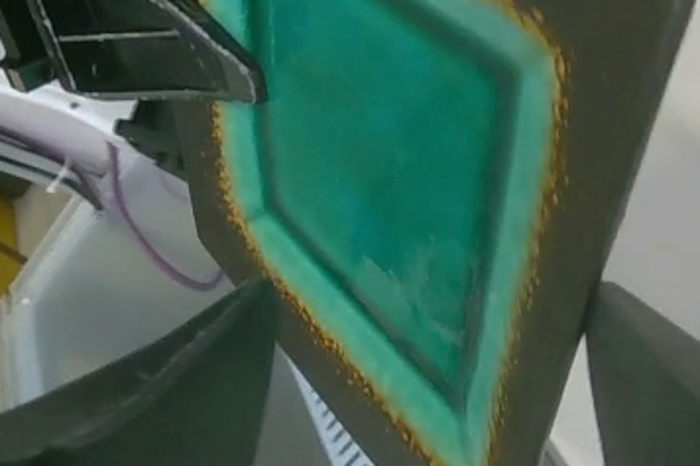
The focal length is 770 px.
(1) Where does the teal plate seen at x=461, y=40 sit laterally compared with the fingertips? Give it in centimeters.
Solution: 0.7 right
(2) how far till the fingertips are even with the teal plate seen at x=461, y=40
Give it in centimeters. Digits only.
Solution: 4.3
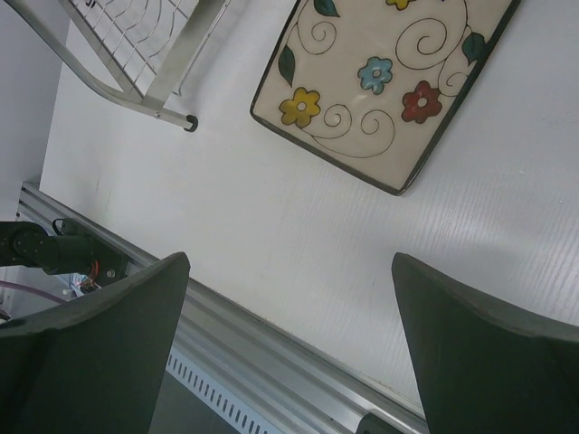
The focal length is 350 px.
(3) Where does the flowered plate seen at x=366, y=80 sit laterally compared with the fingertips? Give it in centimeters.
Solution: 7.7 right
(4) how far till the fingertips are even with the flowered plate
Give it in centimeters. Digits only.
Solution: 24.8
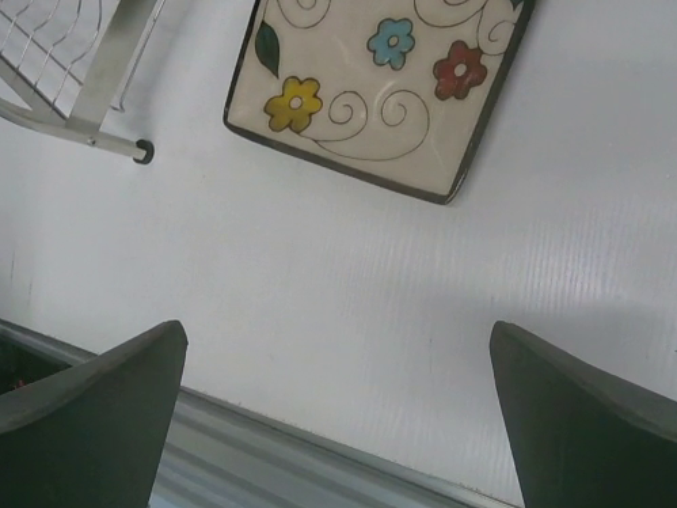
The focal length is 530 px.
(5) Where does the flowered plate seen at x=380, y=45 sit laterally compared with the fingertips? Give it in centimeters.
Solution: 3.1 right
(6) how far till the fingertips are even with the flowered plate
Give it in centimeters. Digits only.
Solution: 27.7
